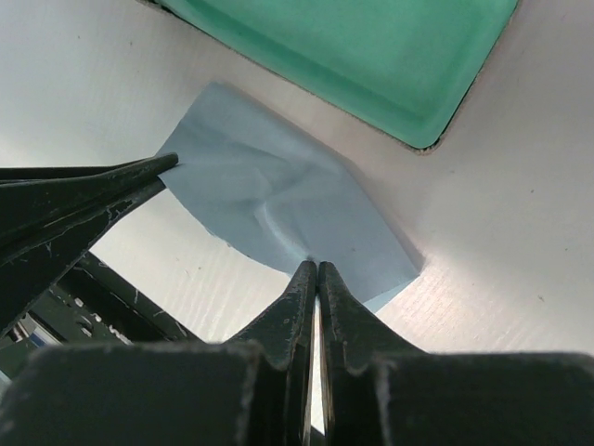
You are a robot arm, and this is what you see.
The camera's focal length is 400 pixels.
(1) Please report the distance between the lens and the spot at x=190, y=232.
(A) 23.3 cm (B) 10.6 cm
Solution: (A)
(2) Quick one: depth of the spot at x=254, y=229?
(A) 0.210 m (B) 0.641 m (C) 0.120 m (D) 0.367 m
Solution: (A)
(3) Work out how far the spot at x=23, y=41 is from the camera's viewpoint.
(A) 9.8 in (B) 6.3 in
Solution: (A)
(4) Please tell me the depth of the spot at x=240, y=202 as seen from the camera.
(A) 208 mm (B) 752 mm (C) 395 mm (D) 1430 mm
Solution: (A)
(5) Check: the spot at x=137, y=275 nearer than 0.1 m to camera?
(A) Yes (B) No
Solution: (B)
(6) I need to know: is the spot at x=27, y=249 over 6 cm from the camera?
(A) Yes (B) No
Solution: (A)
